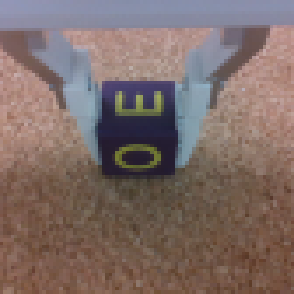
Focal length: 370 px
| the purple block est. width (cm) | 3.3 |
